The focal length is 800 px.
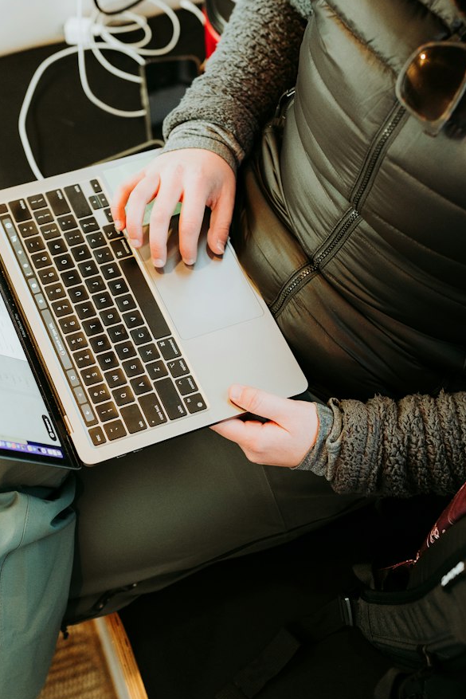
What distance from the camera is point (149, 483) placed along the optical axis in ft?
2.81

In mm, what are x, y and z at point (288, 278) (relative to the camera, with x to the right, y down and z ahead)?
(60, -78, 882)

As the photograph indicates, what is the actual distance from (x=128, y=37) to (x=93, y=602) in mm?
915

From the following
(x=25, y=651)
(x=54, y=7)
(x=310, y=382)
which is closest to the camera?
(x=25, y=651)

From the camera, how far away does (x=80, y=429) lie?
0.79m

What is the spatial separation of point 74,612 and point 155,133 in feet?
2.22

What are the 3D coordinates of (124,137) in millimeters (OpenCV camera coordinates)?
(-163, -318, 1197)

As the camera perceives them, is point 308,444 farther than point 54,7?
No

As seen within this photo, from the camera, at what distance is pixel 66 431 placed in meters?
0.79

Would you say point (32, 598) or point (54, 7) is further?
point (54, 7)

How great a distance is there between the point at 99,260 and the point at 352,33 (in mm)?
355

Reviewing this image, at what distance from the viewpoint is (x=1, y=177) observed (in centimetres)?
113

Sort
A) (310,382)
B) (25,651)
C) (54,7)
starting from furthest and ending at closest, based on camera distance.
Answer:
(54,7)
(310,382)
(25,651)

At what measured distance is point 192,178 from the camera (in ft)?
2.85

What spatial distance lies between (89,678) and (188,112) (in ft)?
2.70

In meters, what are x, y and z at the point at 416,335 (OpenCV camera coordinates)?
(0.19, -0.01, 0.84)

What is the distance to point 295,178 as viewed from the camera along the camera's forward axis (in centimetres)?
88

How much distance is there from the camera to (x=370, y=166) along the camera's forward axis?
2.55ft

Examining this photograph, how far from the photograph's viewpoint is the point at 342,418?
79 centimetres

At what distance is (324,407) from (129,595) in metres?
0.30

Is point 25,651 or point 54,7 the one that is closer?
point 25,651

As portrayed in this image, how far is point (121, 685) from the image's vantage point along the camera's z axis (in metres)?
1.05

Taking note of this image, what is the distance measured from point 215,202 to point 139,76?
477mm
